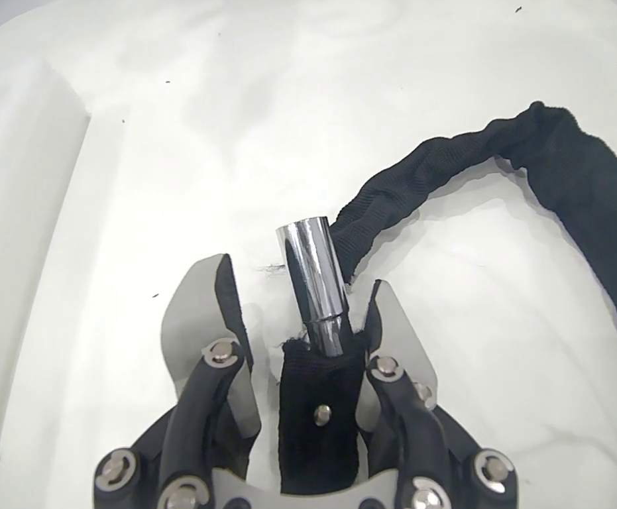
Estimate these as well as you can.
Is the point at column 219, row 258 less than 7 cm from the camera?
no
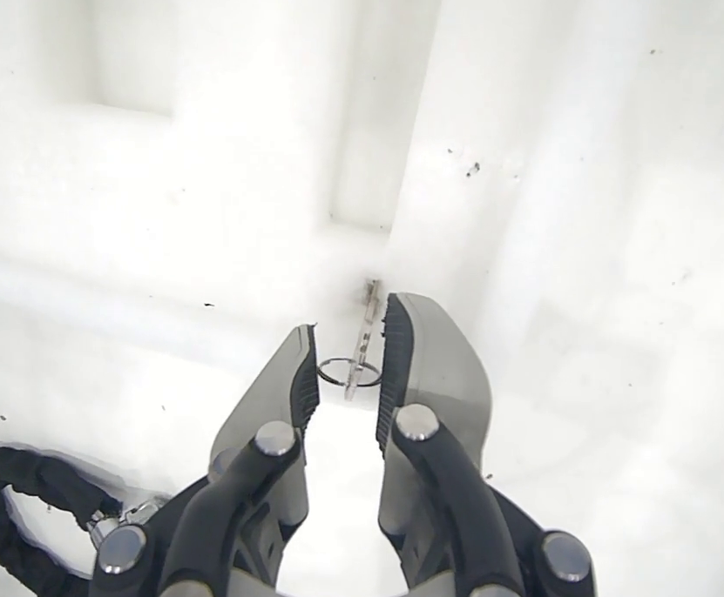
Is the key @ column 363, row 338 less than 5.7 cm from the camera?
no
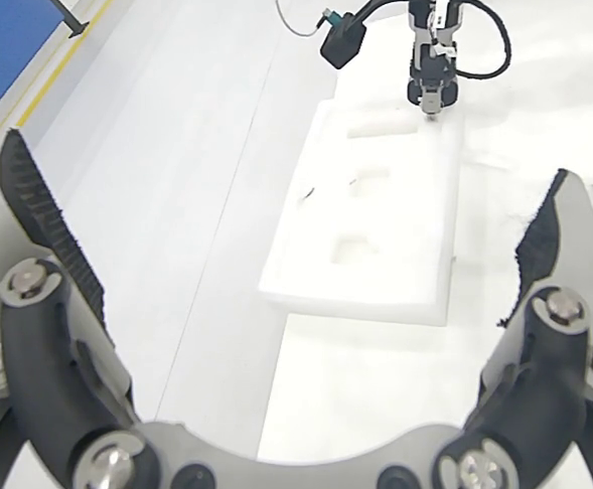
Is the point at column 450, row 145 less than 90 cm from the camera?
yes
